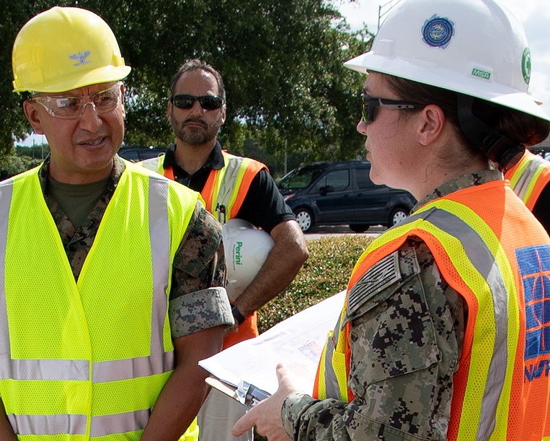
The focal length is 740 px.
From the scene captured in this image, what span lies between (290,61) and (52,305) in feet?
59.1

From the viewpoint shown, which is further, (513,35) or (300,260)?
(300,260)

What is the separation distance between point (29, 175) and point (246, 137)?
2199 cm

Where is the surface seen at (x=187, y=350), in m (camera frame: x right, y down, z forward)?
(-0.28, 0.42, 2.35)

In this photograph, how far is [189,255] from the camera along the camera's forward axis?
92.6 inches

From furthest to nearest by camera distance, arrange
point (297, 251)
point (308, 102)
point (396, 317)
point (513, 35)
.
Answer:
point (308, 102) > point (297, 251) > point (513, 35) > point (396, 317)

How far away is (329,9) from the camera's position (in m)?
20.6

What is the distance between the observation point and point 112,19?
1674 cm

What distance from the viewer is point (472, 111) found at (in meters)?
1.69

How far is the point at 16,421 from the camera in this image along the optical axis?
224 centimetres

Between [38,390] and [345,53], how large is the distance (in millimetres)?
20385

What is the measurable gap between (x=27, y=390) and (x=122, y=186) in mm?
712

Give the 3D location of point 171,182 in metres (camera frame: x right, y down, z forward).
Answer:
(-0.35, -0.13, 2.50)

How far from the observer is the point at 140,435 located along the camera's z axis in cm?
227

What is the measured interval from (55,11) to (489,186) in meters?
1.52

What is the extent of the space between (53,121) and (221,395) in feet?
5.98

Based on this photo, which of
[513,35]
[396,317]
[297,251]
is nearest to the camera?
[396,317]

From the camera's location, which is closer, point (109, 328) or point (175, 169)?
point (109, 328)

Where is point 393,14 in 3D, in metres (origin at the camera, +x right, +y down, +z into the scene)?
(0.30, -0.51, 1.87)

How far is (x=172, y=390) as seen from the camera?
90.3 inches

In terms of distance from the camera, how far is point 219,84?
13.3ft

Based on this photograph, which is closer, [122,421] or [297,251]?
[122,421]

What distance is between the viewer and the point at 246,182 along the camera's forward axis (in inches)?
148
